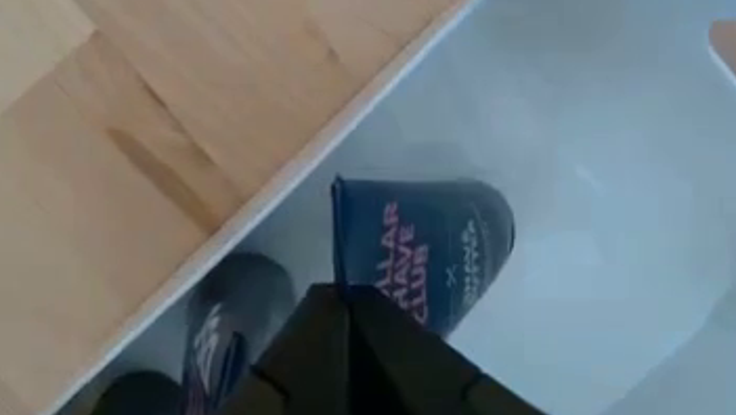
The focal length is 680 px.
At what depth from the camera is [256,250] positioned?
19.6 cm

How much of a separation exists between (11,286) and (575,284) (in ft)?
0.553

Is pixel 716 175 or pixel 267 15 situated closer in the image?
pixel 267 15

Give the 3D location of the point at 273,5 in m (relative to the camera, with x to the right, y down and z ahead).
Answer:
(-0.027, -0.056, 0.187)

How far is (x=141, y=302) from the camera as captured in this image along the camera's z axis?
0.197 meters

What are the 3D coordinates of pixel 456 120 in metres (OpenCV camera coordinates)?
(0.024, -0.025, 0.198)

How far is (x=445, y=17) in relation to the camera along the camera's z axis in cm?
19.3

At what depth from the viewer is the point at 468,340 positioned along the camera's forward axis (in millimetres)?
212

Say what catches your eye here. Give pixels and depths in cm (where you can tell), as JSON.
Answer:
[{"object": "dark blue tube", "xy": [420, 250]}, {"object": "white tray", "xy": [709, 227], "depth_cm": 21.2}]

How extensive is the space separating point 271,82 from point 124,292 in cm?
7.5

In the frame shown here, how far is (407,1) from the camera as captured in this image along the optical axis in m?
0.192

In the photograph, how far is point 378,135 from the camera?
0.642 ft

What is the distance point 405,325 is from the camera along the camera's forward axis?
9.0 cm

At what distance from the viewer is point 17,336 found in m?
0.193

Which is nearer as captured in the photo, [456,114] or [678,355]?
[456,114]

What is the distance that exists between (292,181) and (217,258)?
0.101ft
